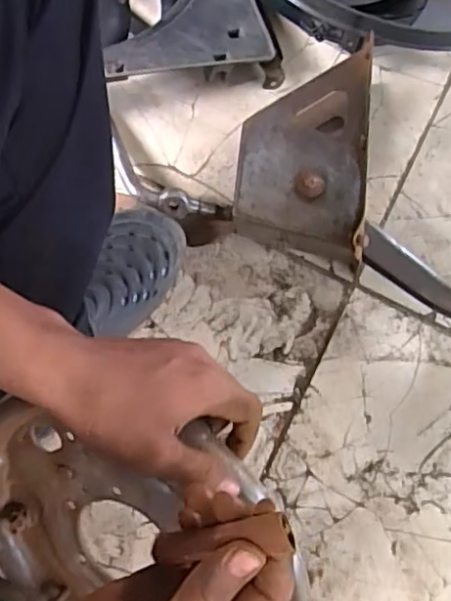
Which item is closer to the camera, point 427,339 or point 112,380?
point 112,380

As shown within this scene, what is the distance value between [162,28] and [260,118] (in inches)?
5.82

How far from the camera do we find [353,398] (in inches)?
23.95

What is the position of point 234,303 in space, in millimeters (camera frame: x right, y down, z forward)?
(10, 3, 636)

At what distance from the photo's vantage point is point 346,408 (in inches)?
23.90

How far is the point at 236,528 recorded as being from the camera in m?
0.29

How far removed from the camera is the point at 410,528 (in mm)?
583

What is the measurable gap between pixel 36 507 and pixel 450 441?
0.40m

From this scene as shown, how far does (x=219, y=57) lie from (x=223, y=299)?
262mm

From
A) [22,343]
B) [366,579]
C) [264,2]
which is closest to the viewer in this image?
[22,343]

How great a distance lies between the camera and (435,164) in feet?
2.16

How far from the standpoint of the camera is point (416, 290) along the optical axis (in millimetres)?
576

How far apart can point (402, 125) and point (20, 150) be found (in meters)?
0.46

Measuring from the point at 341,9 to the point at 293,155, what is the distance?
0.16 m

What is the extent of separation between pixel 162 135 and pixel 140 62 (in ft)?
0.28

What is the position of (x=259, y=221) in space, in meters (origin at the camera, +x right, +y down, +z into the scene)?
(0.035, -0.081, 0.593)

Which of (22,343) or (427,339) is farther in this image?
(427,339)

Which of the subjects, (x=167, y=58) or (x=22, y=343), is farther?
(x=167, y=58)

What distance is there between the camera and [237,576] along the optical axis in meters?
0.28

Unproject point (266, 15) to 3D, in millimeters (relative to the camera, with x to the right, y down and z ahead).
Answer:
(48, -333, 670)

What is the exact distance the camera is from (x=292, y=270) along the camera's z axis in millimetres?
644

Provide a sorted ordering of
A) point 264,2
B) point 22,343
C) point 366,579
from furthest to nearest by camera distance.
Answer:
point 264,2 → point 366,579 → point 22,343

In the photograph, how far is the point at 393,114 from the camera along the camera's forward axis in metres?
0.67
